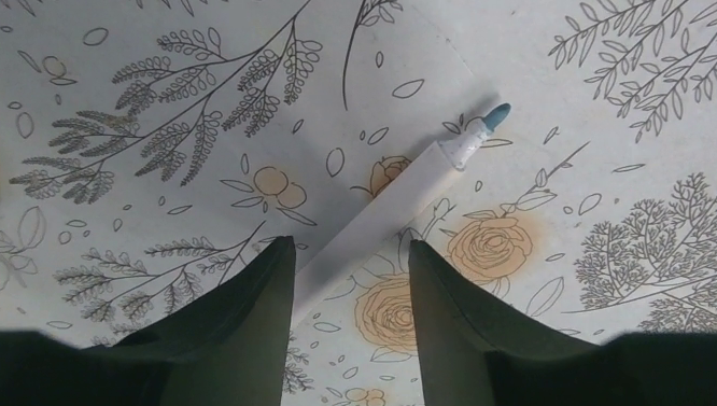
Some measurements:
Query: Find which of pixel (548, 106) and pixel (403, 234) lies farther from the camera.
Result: Pixel (403, 234)
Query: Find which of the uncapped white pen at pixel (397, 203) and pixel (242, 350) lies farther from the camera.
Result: The uncapped white pen at pixel (397, 203)
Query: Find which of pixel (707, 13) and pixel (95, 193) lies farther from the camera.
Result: Pixel (95, 193)
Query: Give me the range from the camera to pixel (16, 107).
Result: 13.3 cm
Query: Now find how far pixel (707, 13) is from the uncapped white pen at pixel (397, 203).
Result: 9.2 cm
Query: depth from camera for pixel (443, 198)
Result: 14.3 cm
